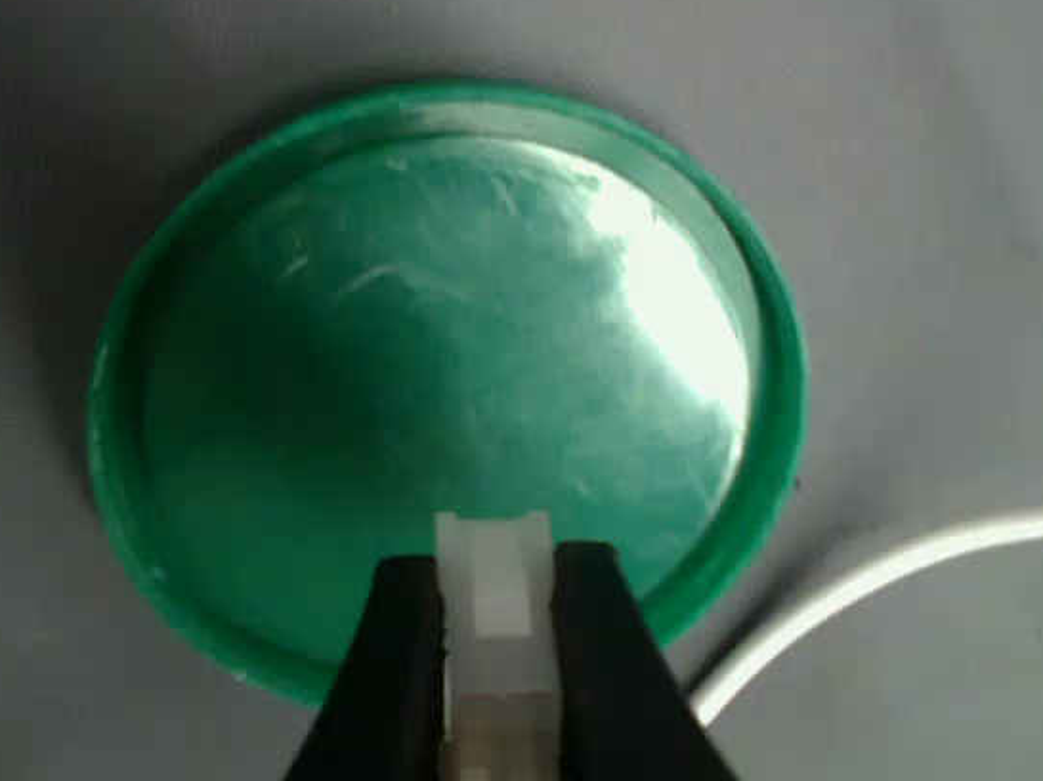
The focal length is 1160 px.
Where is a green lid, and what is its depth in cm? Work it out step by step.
Position in the image: (423, 379)
Edge pixels: (89, 439), (795, 320)
Apparent size = sqrt((795 - 89)^2 + (439 - 320)^2) = 716 px
Actual size: about 8.8 cm
Depth = focal length * actual size / apparent size = 1160 * 8.8 / 716 = 14.3 cm
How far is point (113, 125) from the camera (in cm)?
13.1
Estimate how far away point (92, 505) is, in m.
0.151
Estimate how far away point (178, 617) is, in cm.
15.4
